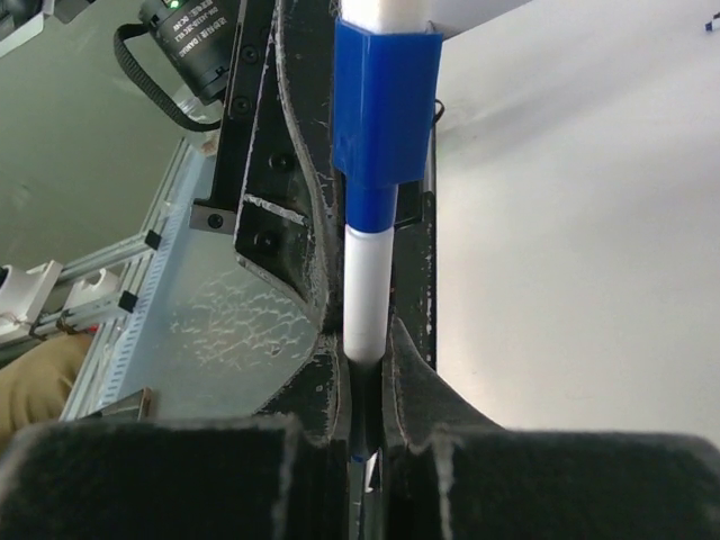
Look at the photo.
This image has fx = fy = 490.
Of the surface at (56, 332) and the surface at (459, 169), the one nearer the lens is the surface at (459, 169).
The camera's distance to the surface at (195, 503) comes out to 3.1 centimeters.
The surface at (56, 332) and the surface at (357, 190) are 92.7 centimeters apart.
